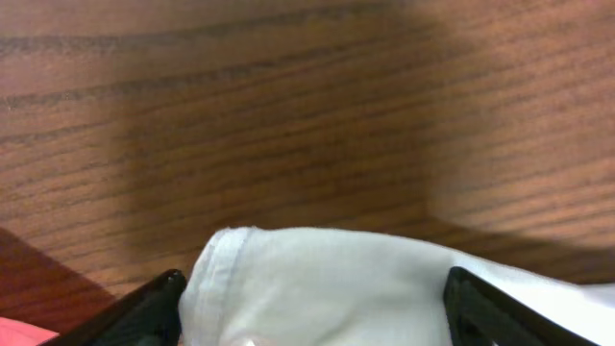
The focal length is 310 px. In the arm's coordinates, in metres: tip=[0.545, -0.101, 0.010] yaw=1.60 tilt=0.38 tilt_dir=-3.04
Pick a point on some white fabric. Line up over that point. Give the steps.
White fabric: pixel (293, 286)
Where the gripper would land: (307, 280)
Gap right in the picture ≈ -0.004 m
Gap up in the picture ≈ -0.002 m
Picture right, in the arm's axes = (cos(yaw), sin(yaw)) = (cos(1.60), sin(1.60)) = (-0.029, 1.000)
Picture up, in the arm's axes = (-sin(yaw), cos(yaw)) = (-1.000, -0.029)
Move = gap right · picture right + gap up · picture up = -0.004 · (-0.029, 1.000) + (-0.002) · (-1.000, -0.029) = (0.002, -0.004) m
Target = tip + move = (0.545, -0.101) + (0.002, -0.004) = (0.547, -0.105) m
Length of the move = √(0.002² + (-0.004)²) = 0.004 m
Lined up to begin with (within 0.02 m)? 0.004 < 0.02, so yes
